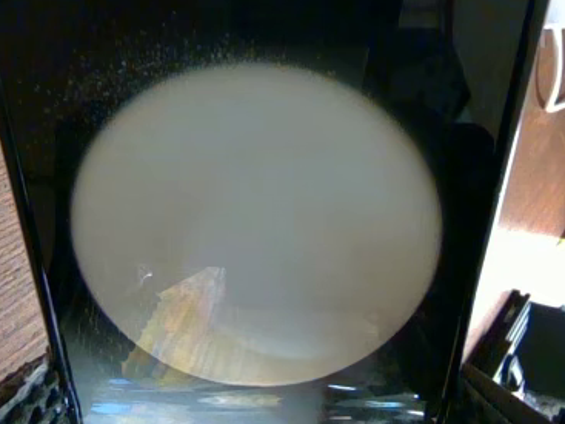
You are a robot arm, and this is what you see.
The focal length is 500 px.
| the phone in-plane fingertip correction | Right: 0.8 in / up: 2.6 in. |
